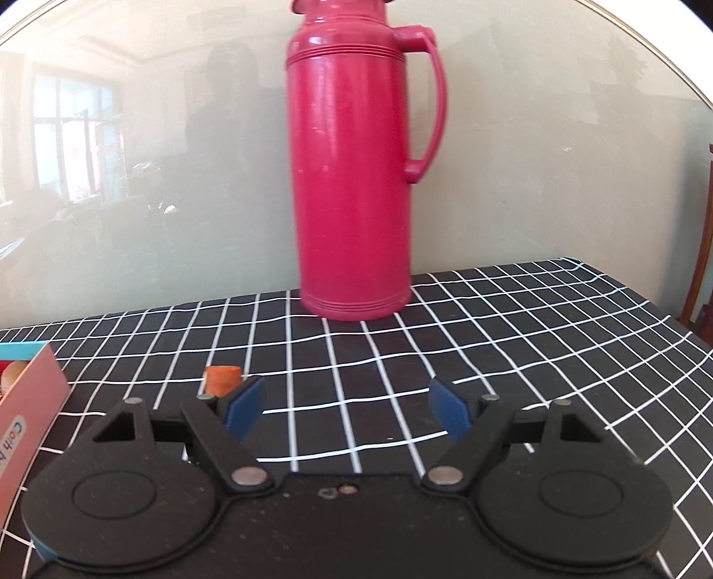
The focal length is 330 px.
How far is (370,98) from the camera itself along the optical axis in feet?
0.89

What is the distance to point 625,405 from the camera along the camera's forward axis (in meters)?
0.20

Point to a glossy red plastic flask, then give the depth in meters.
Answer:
[357, 169], 0.301 meters

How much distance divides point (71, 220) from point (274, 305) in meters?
0.35

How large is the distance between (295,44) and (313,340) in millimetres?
304

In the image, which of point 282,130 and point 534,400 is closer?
point 534,400

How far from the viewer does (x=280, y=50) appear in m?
0.33

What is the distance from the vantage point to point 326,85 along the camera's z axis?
264 millimetres

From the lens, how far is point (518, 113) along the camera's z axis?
1.330 feet

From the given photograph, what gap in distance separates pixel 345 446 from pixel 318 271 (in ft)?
0.65

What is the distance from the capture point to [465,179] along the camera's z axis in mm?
440

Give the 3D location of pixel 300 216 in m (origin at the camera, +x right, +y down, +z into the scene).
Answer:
(-0.052, -0.092, 0.345)

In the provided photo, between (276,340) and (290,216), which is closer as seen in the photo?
(276,340)

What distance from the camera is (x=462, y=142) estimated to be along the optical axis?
41.7cm

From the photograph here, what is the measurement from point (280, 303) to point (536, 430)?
13.86 inches

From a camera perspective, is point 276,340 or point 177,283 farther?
point 177,283

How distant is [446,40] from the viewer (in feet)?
1.13

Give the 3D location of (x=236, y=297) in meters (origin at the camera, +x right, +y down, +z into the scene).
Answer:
(-0.148, -0.007, 0.419)
